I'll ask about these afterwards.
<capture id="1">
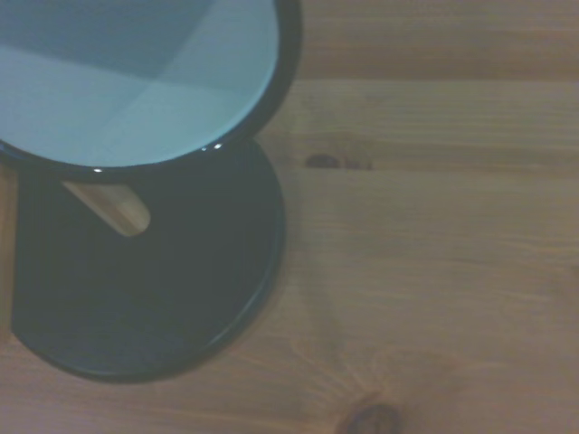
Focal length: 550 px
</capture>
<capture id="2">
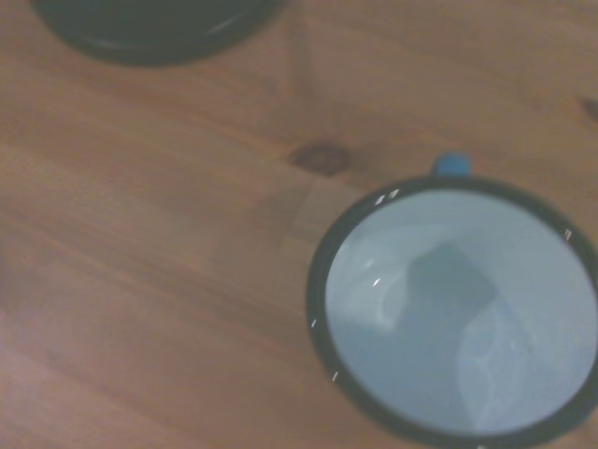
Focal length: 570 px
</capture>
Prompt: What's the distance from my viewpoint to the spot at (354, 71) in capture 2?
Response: 30.4 centimeters

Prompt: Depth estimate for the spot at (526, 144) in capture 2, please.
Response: 28.1 centimeters

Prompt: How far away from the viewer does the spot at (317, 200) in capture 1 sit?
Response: 30.1 centimeters

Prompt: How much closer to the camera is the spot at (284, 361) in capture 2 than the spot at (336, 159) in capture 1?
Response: 6.0 centimeters

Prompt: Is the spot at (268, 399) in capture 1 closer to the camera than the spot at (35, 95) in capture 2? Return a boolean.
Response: True

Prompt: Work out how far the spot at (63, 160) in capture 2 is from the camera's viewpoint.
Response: 29.6 centimeters

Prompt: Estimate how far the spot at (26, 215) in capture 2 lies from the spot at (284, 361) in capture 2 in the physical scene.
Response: 14.7 centimeters

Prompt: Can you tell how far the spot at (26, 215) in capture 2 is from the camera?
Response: 28.6 centimeters

